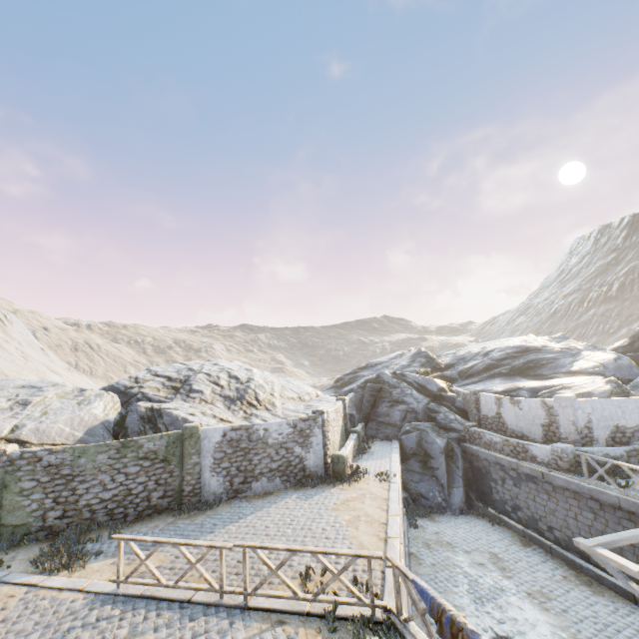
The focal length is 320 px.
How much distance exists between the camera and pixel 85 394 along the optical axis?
1656 centimetres

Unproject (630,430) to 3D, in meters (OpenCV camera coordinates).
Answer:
(14.19, 5.08, 14.58)

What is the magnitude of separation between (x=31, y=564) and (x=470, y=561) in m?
15.9

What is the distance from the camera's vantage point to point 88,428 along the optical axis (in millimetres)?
14797

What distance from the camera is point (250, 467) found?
1403 cm

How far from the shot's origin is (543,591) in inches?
456

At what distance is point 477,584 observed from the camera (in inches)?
479

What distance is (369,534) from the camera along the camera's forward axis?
9945 millimetres

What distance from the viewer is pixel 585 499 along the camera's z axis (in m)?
12.8

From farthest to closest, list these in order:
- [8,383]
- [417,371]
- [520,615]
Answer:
1. [417,371]
2. [8,383]
3. [520,615]

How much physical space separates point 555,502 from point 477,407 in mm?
6827

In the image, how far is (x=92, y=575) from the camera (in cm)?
880

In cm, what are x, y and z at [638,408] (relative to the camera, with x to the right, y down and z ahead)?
(1473, 413, 1476)

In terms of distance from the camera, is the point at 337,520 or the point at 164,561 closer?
the point at 164,561

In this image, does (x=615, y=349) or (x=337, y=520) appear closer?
(x=337, y=520)

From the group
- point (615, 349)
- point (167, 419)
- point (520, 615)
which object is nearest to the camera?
point (520, 615)

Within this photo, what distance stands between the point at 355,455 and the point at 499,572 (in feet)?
26.3

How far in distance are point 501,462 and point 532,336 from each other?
70.5ft

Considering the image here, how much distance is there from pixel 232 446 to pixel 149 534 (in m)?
4.04

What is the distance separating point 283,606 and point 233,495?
7.21m

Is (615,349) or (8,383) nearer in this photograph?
(8,383)

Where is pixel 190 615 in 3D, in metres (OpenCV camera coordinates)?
(-2.86, 6.55, 7.07)

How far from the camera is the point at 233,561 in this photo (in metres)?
8.99
